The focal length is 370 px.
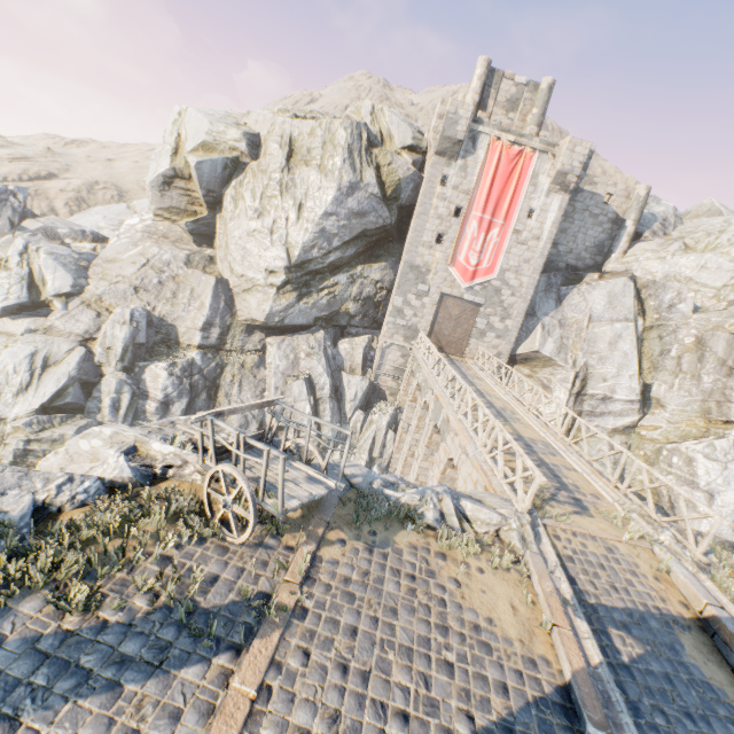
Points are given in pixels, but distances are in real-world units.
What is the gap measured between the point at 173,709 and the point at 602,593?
7.44 metres

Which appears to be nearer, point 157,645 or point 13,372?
point 157,645

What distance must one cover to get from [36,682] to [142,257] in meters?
27.1

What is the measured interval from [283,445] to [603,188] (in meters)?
29.8

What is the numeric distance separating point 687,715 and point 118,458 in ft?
32.1

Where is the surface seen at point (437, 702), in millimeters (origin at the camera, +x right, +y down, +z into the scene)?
(821, 3903, 4270)

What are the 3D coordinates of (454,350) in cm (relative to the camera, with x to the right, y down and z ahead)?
(624, -118, 2611)

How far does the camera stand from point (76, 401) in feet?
64.0

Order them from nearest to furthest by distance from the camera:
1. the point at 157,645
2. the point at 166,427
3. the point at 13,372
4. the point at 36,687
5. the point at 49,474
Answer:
the point at 36,687
the point at 157,645
the point at 49,474
the point at 166,427
the point at 13,372

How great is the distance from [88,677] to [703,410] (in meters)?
28.0

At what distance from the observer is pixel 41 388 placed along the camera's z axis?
1909 cm

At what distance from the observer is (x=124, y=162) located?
182 feet

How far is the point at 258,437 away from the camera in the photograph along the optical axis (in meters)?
7.04

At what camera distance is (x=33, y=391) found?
742 inches

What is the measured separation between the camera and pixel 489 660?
4.94m

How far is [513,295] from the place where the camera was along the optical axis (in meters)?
24.9

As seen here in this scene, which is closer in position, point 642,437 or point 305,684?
point 305,684

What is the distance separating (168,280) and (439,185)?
1939 centimetres

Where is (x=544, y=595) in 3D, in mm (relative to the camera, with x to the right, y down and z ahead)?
(2948, 3806, 6105)

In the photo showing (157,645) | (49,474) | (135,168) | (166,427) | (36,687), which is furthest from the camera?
(135,168)

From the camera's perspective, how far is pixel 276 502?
512 centimetres

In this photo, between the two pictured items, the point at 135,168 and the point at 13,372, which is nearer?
the point at 13,372

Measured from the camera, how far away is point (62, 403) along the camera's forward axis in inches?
749
